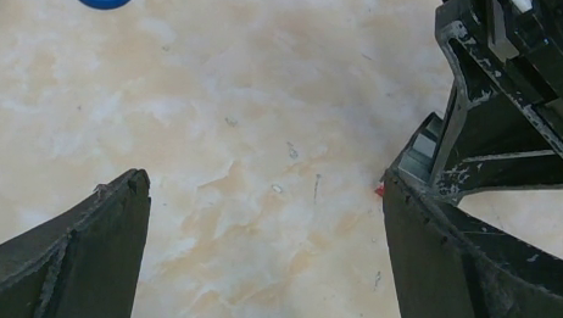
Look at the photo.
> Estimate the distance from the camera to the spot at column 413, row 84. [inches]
13.4
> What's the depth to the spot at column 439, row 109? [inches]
13.2
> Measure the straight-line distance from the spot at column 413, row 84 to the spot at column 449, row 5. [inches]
5.6
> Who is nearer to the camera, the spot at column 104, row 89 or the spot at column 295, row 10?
spot at column 104, row 89
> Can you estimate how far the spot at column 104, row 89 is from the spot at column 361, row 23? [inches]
6.9
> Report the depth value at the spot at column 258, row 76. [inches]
12.5
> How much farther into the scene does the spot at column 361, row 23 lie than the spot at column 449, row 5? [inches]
6.1
